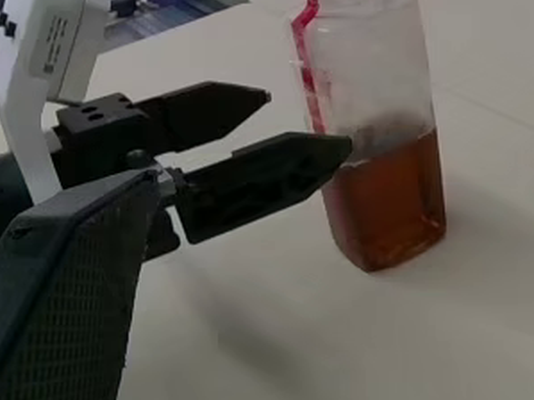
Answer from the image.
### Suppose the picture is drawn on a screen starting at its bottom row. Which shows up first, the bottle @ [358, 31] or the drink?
The drink.

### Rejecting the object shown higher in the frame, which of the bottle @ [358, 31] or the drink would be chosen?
The drink.

